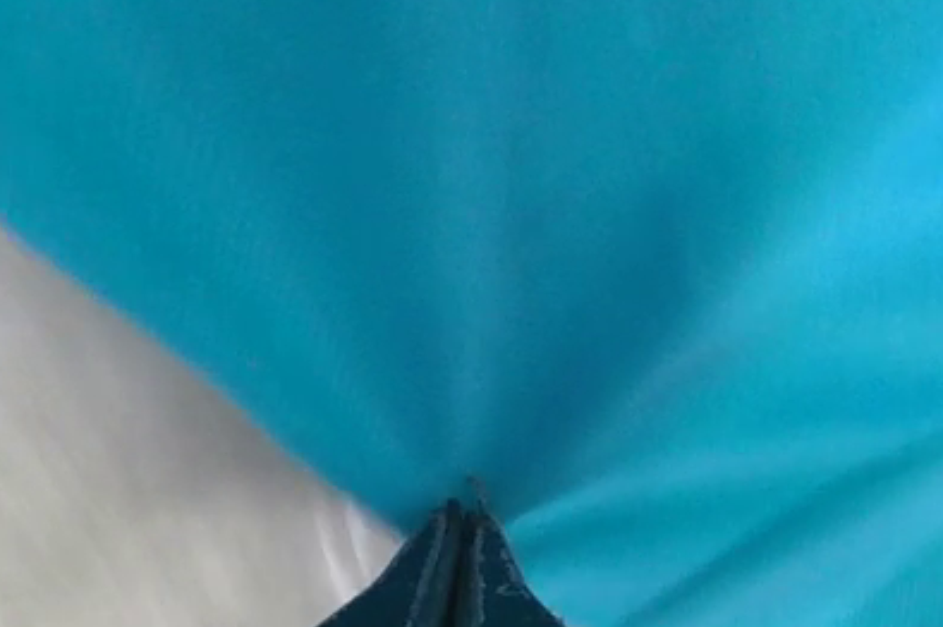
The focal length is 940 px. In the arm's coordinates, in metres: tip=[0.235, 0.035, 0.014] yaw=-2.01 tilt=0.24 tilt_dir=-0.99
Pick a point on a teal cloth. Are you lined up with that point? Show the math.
Teal cloth: pixel (779, 204)
Spot straight below the gripper: (460, 496)
Offset right in the image ~ 0.045 m
Offset up in the image ~ 0.050 m
Image right, in the arm's axes = (cos(yaw), sin(yaw)) = (cos(-2.01), sin(-2.01)) = (-0.425, -0.905)
Image up, in the arm's axes = (-sin(yaw), cos(yaw)) = (0.905, -0.425)
Move = offset right * image right + offset up * image up = 0.045 * (-0.425, -0.905) + 0.050 * (0.905, -0.425) = (0.026, -0.062) m
Goal = tip + move = (0.235, 0.035) + (0.026, -0.062) = (0.261, -0.027) m
Distance to move = sqrt(0.026**2 + (-0.062)**2) = 0.067 m
Lined up (within 0.02 m)? 0.067 >= 0.02, so no
